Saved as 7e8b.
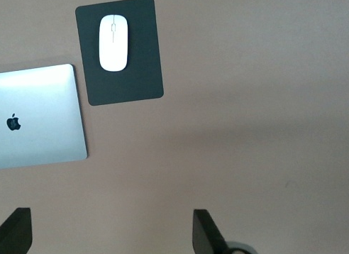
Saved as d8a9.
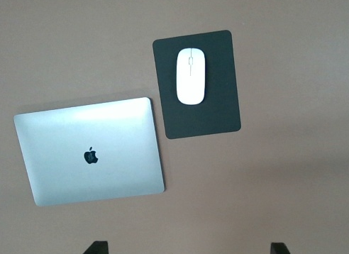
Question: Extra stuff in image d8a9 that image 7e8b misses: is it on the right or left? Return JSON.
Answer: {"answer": "left"}

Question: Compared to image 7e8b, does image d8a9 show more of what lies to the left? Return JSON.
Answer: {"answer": "yes"}

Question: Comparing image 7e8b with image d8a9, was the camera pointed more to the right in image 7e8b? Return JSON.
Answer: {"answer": "yes"}

